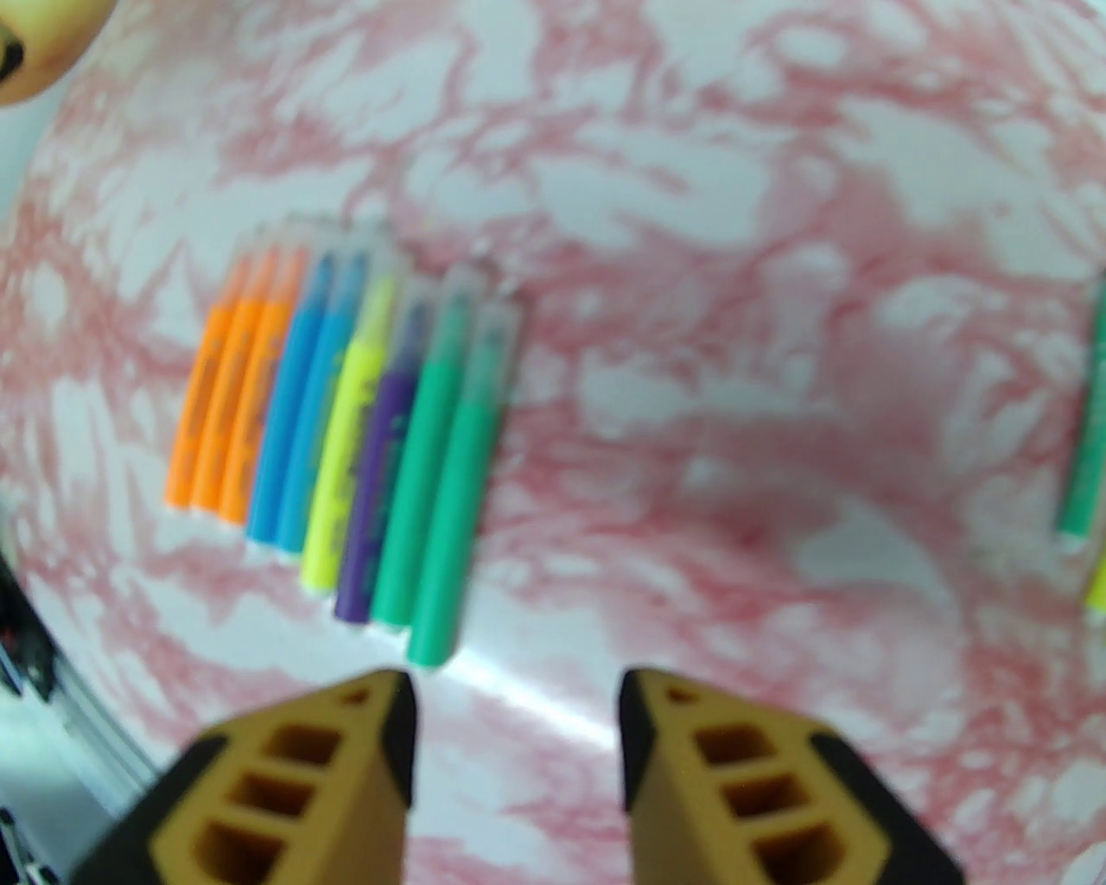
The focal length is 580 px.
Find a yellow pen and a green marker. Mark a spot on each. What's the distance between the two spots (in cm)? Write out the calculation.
Yellow pen: pixel (366, 352), depth ≈ 20.1 cm
Green marker: pixel (473, 431), depth ≈ 18.7 cm
Difference in the image plane ≈ 4.8 cm
Depth difference = 20.1 − 18.7 = 1.4 cm
Straight-line distance = √(difference in the image plane² + depth difference²) = √(4.8² + 1.4²) = 5.0 cm
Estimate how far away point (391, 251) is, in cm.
21.2
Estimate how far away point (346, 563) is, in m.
0.195
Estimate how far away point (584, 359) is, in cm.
19.2
